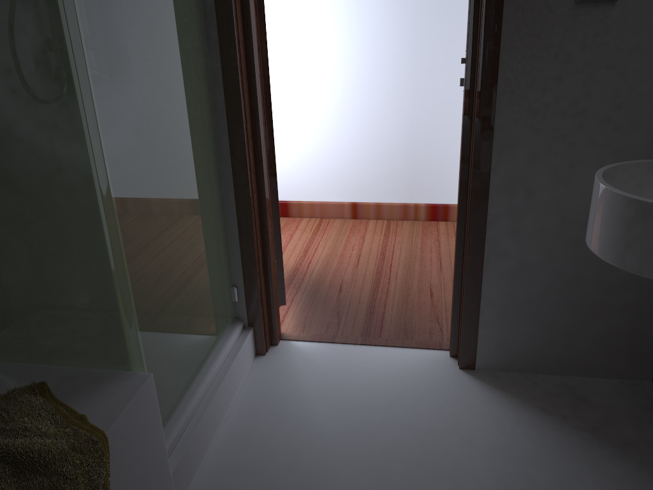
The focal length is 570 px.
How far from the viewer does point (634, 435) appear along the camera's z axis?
1759 mm

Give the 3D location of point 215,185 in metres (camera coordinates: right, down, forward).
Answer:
(-0.38, -0.20, 1.92)

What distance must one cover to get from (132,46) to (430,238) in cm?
224

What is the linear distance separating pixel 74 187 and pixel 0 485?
60 centimetres

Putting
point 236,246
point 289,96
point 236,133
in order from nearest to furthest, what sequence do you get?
point 236,133, point 236,246, point 289,96

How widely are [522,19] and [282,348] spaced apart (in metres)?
1.46

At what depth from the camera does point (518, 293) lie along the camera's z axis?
1956mm

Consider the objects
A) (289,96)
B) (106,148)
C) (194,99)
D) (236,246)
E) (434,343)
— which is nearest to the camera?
(106,148)

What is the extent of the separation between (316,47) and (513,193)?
1.88 metres

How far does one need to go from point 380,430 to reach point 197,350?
0.64 meters

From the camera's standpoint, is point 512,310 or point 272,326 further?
point 272,326

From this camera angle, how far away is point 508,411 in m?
1.88

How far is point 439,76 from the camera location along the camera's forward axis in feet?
10.6

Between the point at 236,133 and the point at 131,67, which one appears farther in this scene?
the point at 236,133

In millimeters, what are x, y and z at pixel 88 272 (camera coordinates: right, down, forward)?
(-553, 63, 1317)

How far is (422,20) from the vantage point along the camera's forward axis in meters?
3.13

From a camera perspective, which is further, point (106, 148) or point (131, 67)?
point (131, 67)

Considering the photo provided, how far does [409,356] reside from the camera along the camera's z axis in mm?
2201

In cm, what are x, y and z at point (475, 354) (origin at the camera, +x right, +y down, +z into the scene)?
(55, 40, 208)

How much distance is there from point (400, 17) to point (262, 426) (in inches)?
92.2

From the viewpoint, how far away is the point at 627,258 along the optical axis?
1237 millimetres

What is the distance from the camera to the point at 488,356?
6.79ft

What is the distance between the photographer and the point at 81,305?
4.46 ft
